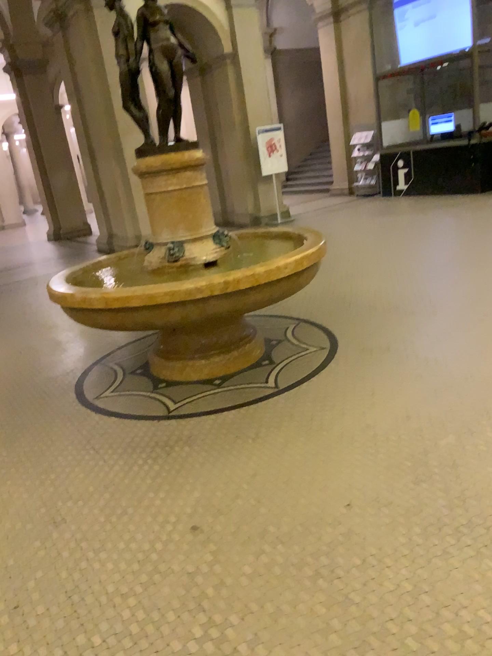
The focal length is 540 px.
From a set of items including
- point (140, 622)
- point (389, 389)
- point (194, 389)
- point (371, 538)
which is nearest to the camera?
point (140, 622)

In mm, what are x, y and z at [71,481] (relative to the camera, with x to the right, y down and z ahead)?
(-863, 803, 2711)

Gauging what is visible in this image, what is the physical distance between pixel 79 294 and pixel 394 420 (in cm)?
194

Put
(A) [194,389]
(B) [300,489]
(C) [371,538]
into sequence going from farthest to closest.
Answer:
(A) [194,389]
(B) [300,489]
(C) [371,538]

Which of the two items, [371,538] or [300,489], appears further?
[300,489]

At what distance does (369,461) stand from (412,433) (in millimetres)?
317

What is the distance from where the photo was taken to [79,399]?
3.66 m

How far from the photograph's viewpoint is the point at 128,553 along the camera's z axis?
2.14 m

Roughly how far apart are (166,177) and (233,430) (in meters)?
1.72

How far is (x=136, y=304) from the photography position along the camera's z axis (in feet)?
9.98

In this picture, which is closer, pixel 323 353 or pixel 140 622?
pixel 140 622

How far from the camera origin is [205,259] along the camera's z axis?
3.70m

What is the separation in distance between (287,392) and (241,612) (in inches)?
64.7

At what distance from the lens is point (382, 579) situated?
72.1 inches

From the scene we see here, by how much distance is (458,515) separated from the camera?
206cm

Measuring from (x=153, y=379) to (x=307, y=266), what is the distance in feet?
4.36

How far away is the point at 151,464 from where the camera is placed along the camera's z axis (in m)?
2.78

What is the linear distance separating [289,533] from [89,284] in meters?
2.04

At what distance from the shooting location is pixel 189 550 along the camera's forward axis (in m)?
2.11

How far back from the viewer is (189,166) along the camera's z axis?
3.57 m

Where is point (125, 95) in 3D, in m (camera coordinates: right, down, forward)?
(-0.78, -1.48, 3.56)

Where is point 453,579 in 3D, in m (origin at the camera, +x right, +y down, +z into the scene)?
(0.68, 0.85, 1.78)

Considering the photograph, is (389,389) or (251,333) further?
(251,333)
